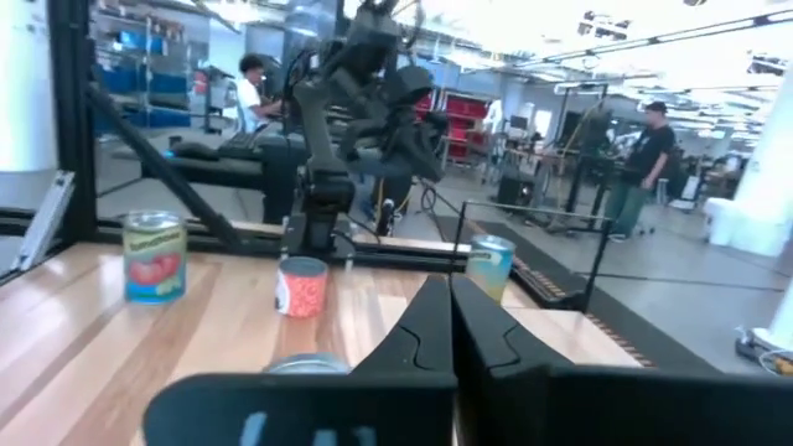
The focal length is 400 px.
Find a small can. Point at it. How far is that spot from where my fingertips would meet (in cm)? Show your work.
Where the fingertips would meet: at (441, 293), depth: about 10.9 cm
Small can: at (155, 234), depth: about 46.6 cm
Forward = object depth - fingertip depth = 46.6 - 10.9 = 35.7 cm
Right of the fingertips: about -29.8 cm
Down from the fingertips: about -0.7 cm
Straight-line distance = sqrt(forward^2 + right^2 + down^2) = sqrt(35.7^2 + (-29.8)^2 + (-0.7)^2) = 46.5 cm
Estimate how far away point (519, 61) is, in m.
4.55
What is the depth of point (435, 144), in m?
0.55
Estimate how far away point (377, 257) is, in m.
0.72
